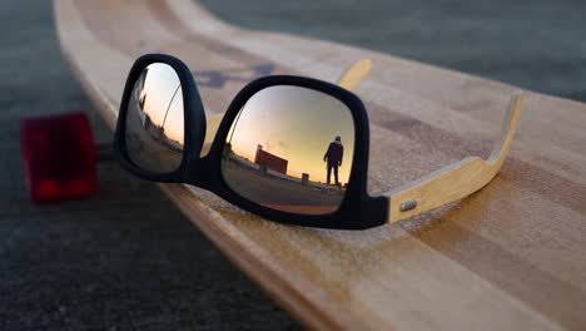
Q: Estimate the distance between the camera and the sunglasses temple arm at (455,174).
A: 16 in
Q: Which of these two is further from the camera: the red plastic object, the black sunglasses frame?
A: The red plastic object
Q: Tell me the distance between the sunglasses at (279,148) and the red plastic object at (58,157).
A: 13 in
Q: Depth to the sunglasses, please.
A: 16 in
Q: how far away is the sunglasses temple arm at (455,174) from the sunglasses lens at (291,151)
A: 3 in
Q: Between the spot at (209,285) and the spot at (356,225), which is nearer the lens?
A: The spot at (356,225)
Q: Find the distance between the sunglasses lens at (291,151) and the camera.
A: 16 in
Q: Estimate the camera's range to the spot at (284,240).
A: 15 in
